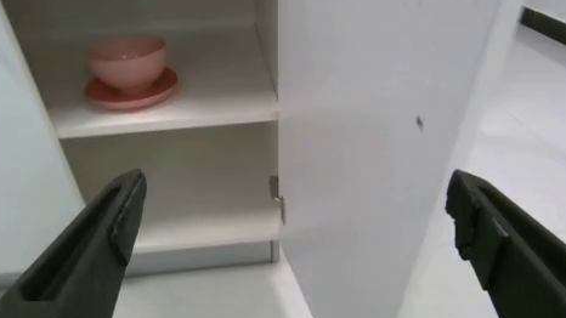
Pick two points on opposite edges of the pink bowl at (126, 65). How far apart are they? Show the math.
Actual span ≈ 12.3 cm
Edges: (91, 68), (164, 62)
Apparent span = √((164 − 91)² + (68 − 62)²) = 73 px
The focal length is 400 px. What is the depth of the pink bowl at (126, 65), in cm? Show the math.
Depth = focal length × actual span ÷ apparent span = 400 × 12.3 ÷ 73 = 67.4 cm
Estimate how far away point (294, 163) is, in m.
0.650
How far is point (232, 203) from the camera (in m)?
0.895
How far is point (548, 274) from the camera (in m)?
0.079
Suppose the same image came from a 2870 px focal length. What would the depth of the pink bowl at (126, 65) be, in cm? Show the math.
Depth = focal length × actual span ÷ apparent span = 2870 × 12.3 ÷ 73 = 483.6 cm
